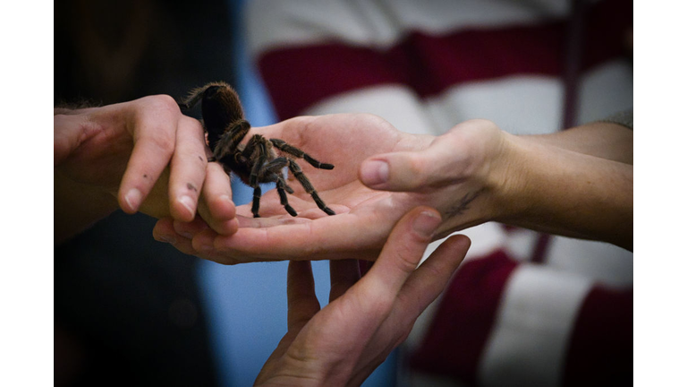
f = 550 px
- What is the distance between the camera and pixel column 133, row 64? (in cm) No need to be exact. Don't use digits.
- thirty-three centimetres
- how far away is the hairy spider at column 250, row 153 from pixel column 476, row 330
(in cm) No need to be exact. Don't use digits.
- eighteen centimetres
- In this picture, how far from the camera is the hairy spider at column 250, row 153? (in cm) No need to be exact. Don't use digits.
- twenty-eight centimetres
